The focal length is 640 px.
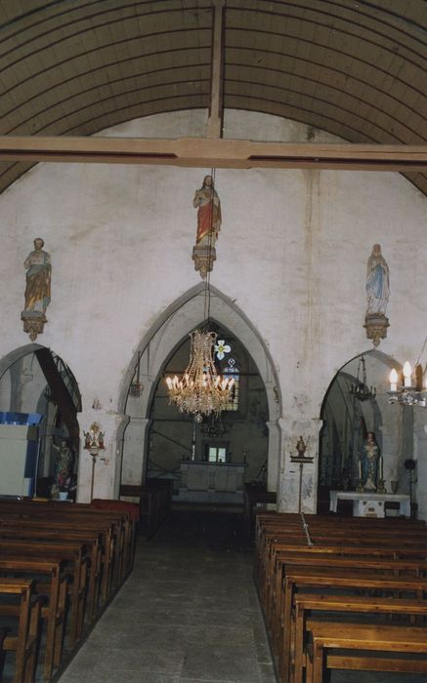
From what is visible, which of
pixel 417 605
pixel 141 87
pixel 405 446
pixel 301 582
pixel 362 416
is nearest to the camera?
pixel 417 605

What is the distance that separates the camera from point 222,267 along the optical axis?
573 inches

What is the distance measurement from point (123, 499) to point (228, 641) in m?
10.4

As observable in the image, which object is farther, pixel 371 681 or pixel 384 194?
pixel 384 194

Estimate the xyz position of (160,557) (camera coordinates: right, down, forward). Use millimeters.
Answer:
(-1032, 4234, 12594)

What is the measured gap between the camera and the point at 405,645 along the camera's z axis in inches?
169

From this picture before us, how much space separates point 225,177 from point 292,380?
493 cm

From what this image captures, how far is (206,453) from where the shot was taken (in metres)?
27.7

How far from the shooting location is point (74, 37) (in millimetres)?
11508

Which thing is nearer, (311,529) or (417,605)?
(417,605)

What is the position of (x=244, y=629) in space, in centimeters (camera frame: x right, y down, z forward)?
(39, 363, 809)

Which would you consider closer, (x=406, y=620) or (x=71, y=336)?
(x=406, y=620)

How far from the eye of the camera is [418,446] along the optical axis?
592 inches

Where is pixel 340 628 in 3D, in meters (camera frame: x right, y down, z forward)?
(0.90, 2.05, 4.58)

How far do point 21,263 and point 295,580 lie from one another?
10.7 meters

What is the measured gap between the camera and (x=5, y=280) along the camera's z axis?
47.9 ft

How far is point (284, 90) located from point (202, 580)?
10.0 m

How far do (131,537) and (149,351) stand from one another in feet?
27.4

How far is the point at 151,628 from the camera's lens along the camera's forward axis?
26.0 feet

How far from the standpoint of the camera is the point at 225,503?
23.2 meters

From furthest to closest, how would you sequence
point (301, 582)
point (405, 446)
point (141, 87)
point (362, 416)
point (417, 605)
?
point (362, 416)
point (405, 446)
point (141, 87)
point (301, 582)
point (417, 605)

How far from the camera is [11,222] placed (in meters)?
14.8

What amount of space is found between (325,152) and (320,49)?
201 inches
